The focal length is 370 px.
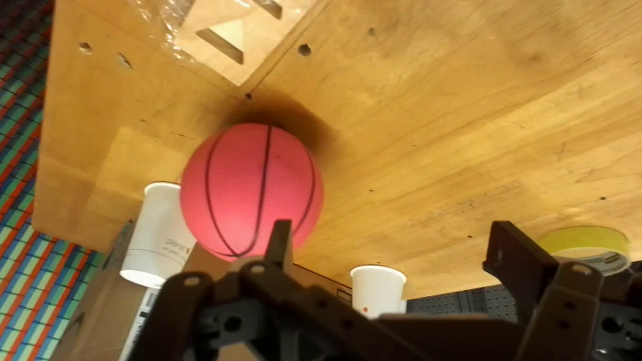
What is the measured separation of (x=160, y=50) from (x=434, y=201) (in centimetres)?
29.0

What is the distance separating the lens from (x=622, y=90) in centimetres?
24.3

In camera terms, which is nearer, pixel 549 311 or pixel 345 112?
pixel 549 311

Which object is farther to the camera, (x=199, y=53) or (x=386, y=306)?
(x=386, y=306)

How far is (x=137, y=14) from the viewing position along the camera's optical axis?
0.255 m

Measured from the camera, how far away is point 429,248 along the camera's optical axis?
482mm

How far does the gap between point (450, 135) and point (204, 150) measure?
19.6cm

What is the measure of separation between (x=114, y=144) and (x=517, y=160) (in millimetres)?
402

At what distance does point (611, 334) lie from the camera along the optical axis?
114 mm

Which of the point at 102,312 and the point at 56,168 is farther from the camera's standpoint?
the point at 56,168

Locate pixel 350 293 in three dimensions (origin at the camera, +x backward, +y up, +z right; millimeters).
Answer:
(-657, -198, 49)

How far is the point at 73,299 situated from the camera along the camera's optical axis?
89.6 centimetres

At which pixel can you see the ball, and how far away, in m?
[251,185], 0.256 m

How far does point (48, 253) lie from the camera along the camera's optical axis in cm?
88.7

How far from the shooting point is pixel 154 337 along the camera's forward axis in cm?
8.6

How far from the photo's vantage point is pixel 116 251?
0.522m

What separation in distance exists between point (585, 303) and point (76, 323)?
0.563 m

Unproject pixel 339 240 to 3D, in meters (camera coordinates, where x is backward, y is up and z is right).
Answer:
(-0.508, -0.081, 0.023)
